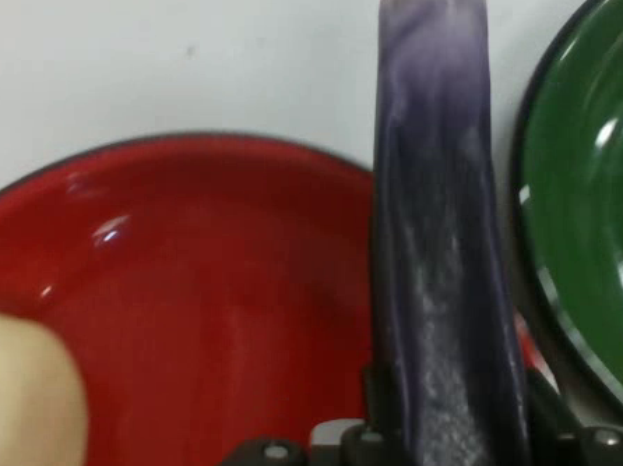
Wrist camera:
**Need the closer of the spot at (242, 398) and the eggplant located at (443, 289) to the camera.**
the eggplant located at (443, 289)

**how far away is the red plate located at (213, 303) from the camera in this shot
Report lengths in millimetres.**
roughly 305 millimetres

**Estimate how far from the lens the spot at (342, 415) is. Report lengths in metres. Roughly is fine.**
roughly 0.28 metres

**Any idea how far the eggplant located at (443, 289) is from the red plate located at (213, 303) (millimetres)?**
roughly 150 millimetres

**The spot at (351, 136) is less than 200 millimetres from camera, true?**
no

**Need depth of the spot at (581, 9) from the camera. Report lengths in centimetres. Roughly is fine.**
roughly 29 centimetres

